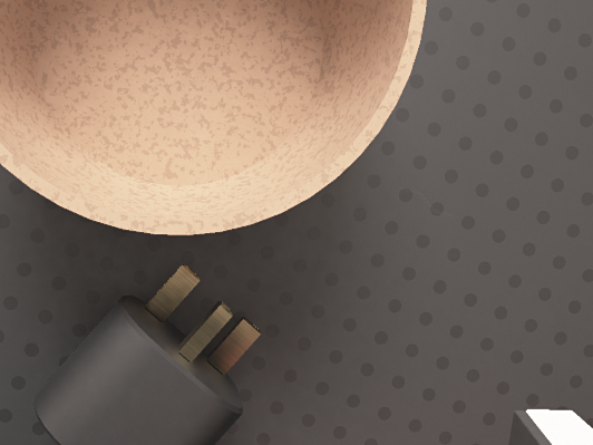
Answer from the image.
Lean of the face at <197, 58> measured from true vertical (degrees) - 90°
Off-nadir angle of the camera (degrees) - 10°
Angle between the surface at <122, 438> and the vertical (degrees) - 90°
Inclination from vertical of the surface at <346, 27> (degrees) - 19°
